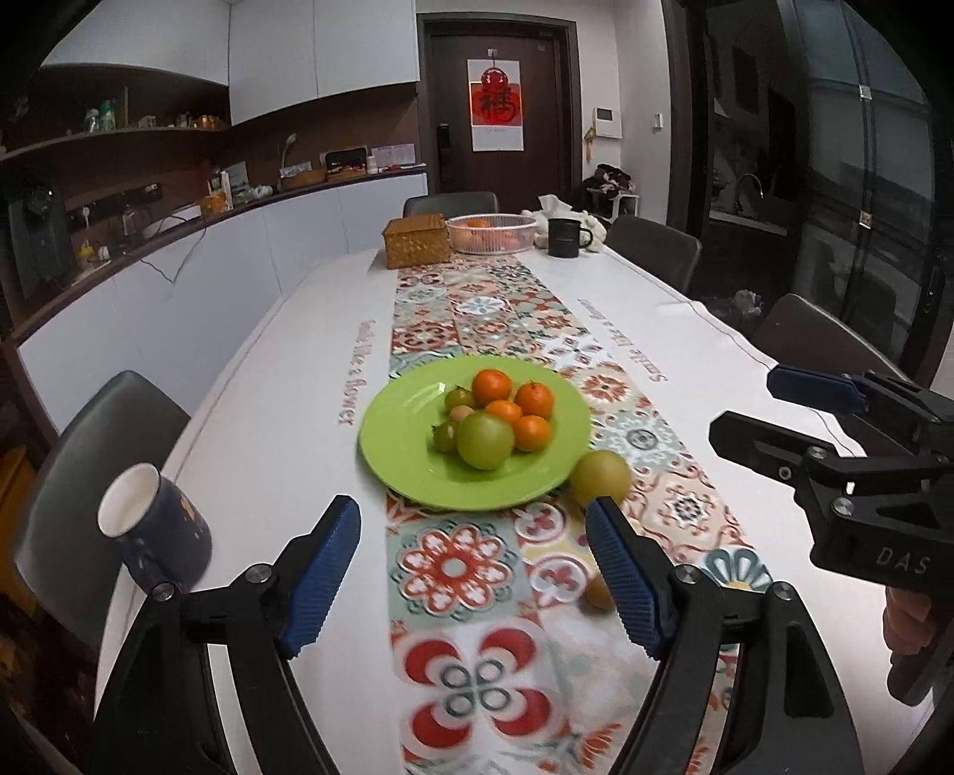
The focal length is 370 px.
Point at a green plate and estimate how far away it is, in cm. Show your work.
Location: (399, 450)
Opposite edges: (360, 433), (589, 433)
Apparent span = 589 − 360 = 229 px
True span ≈ 21.3 cm
Depth = focal length × true span ÷ apparent span = 370 × 21.3 ÷ 229 = 34.4 cm
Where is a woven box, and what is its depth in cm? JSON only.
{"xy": [415, 240], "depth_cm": 81.0}
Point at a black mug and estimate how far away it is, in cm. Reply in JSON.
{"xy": [564, 229], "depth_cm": 82.4}
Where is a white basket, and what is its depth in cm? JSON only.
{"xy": [508, 232], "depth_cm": 86.4}
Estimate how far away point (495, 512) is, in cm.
28.5
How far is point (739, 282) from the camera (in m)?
1.811
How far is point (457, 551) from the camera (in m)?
0.258
